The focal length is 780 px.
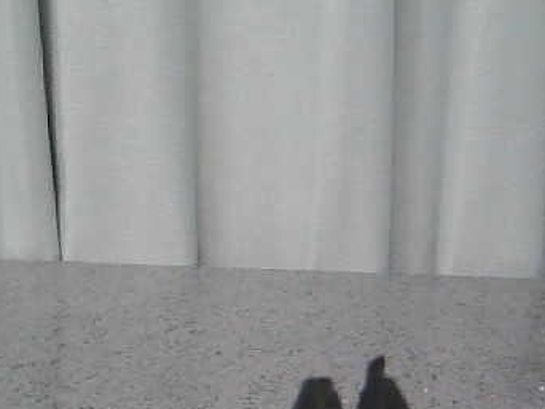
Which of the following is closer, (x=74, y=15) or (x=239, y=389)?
(x=239, y=389)

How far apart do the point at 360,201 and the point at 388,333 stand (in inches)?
5.35

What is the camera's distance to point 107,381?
461 mm

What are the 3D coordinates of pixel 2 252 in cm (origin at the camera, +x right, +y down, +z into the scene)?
(-21.3, 3.8, 65.5)

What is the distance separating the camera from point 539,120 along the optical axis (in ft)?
2.07

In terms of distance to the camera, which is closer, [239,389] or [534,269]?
[239,389]

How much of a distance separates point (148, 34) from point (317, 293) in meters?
0.23

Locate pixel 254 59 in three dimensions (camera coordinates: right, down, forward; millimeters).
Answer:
(-14, -116, 633)

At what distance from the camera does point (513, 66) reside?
0.61 meters

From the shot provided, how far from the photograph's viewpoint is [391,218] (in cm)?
65.5

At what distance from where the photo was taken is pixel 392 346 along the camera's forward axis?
515mm

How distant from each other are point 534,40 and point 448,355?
0.27 metres

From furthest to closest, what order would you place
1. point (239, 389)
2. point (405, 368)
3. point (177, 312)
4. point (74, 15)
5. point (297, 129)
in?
point (297, 129), point (74, 15), point (177, 312), point (405, 368), point (239, 389)

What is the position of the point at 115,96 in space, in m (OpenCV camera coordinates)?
(-0.118, -0.082, 0.616)

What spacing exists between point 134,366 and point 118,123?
0.711 feet

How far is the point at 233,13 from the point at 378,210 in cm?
19.5

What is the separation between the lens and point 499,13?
60.0 centimetres

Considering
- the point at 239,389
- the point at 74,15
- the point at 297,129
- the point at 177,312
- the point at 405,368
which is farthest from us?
the point at 297,129

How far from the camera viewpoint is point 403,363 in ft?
1.61

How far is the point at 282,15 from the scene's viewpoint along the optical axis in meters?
0.62

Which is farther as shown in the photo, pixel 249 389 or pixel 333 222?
pixel 333 222

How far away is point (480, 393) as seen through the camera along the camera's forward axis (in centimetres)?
45.4

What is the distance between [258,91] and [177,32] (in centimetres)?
7.7
